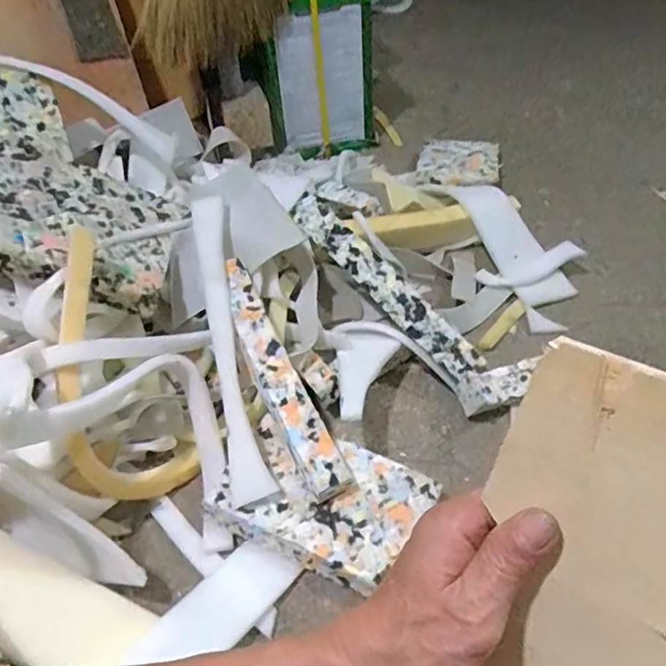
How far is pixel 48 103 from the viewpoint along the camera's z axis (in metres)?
0.76

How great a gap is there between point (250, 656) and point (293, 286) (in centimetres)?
56.1

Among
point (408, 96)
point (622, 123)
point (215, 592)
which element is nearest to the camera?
point (215, 592)

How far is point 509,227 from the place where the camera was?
932 mm

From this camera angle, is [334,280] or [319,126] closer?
[334,280]

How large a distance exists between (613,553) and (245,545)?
0.42 m

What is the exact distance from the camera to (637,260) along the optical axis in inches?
37.26

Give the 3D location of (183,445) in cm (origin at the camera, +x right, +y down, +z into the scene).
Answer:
(-17.8, 13.3, 68.9)

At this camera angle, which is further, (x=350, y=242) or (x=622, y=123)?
(x=622, y=123)

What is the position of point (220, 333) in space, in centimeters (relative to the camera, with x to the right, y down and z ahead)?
(-13.1, 0.0, 67.8)

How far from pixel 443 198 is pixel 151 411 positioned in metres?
0.66

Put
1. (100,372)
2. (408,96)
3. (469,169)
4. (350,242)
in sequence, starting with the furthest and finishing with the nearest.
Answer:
1. (408,96)
2. (469,169)
3. (350,242)
4. (100,372)

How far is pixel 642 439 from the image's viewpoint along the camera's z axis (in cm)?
23.7

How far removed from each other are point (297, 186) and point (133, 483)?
18.04 inches

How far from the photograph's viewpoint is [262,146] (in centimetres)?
113.6

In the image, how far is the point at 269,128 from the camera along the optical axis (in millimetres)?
1126

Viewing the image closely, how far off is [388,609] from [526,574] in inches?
2.58

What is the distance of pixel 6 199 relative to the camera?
2.055ft

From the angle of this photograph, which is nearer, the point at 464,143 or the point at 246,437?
the point at 246,437

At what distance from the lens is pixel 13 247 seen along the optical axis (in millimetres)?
587

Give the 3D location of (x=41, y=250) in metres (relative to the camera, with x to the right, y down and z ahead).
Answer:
(-0.304, -0.086, 0.604)

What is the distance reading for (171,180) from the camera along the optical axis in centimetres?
86.1

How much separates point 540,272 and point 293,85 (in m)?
0.65
